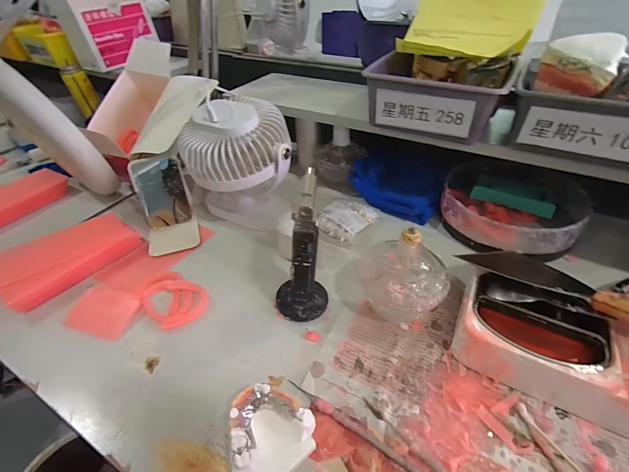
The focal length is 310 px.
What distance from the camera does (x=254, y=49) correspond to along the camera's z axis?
84.8 cm

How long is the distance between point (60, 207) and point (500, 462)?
2.347ft

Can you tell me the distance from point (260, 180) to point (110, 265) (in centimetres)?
22.9

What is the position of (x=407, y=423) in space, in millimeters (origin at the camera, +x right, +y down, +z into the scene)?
(81, 163, 270)

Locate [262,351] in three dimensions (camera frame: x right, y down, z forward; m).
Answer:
(-0.055, 0.123, 0.331)

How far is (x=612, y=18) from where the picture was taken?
1.269 ft

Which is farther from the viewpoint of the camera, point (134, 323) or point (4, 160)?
point (4, 160)

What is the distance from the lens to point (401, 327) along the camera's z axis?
1.122 ft

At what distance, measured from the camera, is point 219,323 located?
13.84 inches

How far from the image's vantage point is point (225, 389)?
0.30m

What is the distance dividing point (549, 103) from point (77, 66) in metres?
0.94

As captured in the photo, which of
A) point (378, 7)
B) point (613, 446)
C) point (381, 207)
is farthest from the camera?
point (378, 7)

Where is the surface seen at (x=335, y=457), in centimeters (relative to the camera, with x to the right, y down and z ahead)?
(1.7, 18.1, 25.5)

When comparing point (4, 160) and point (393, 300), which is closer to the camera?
point (393, 300)

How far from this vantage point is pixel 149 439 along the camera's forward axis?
271 millimetres

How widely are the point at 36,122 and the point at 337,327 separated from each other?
0.48 m

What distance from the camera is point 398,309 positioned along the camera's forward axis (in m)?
0.31

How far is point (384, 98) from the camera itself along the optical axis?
1.273 feet

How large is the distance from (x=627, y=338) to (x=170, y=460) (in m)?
0.41

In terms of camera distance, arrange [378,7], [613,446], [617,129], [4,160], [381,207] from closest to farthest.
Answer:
[613,446] < [617,129] < [381,207] < [378,7] < [4,160]

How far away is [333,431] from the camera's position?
0.881ft

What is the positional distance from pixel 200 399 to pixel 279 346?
8.8cm

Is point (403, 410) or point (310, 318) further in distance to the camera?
point (310, 318)
